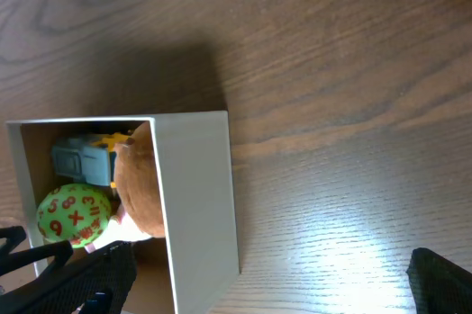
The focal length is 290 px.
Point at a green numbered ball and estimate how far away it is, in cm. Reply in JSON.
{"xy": [75, 210], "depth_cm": 29.1}
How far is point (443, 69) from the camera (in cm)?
21.9
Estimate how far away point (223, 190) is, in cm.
29.1
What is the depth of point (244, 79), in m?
0.282
